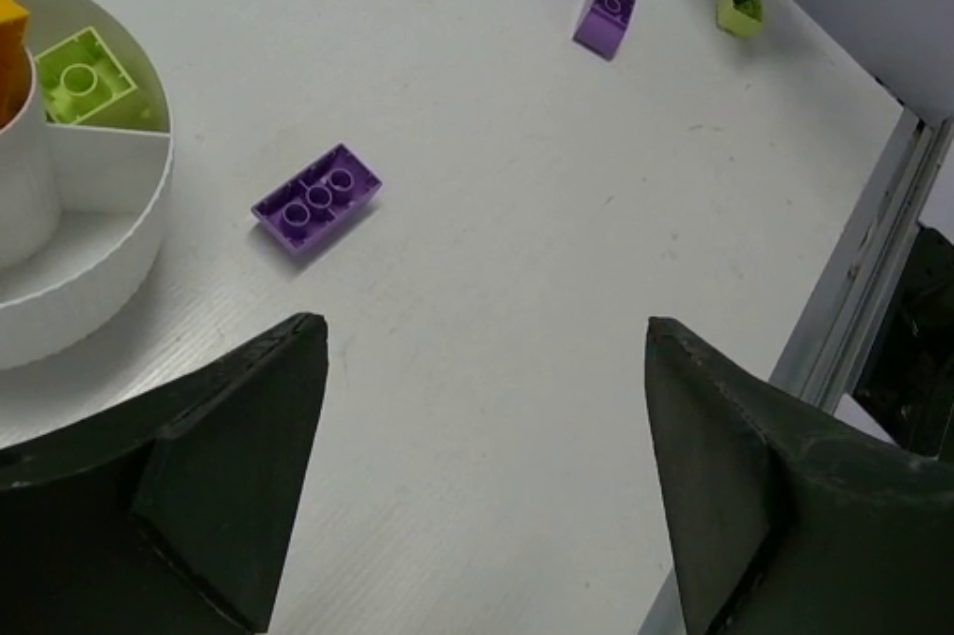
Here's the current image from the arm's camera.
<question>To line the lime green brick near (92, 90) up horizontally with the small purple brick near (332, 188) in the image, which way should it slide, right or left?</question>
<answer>Right</answer>
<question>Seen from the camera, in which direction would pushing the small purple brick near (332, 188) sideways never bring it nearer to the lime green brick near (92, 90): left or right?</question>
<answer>Right</answer>
